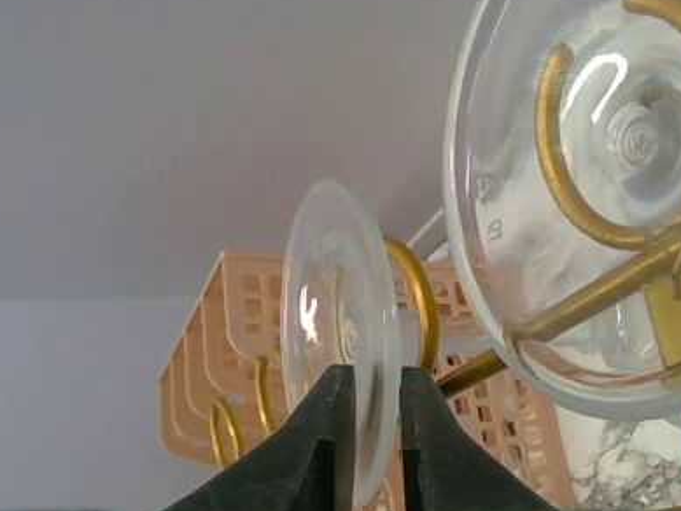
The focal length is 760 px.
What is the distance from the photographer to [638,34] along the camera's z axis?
104mm

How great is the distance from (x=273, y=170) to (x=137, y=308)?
1.149 feet

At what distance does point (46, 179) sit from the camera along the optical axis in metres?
0.691

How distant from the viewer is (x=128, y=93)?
591mm

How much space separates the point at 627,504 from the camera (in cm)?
54.5

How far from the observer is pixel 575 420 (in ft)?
1.986

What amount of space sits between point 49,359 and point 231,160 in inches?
15.28

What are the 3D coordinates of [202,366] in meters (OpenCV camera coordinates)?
(-0.125, 0.102, 0.706)

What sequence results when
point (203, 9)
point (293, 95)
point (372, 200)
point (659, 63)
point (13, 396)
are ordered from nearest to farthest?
point (659, 63) → point (203, 9) → point (293, 95) → point (372, 200) → point (13, 396)

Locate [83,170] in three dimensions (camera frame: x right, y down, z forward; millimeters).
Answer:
(-220, -73, 682)

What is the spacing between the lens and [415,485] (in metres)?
0.089

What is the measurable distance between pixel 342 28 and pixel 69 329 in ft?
1.868

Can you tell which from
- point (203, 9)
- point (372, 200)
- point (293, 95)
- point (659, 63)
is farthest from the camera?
point (372, 200)

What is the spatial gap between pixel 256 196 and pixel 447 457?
27.09 inches

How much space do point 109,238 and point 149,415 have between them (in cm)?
24.0

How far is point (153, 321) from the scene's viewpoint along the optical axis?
98.3 cm

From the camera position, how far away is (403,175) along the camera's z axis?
0.771m

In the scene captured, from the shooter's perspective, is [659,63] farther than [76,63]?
No

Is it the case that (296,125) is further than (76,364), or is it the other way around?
(76,364)

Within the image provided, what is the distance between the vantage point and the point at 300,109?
640 millimetres

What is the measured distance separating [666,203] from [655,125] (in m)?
0.011

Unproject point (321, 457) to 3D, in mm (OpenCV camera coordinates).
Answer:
(-2, 26, 98)

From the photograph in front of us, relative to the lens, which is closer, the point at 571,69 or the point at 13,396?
the point at 571,69
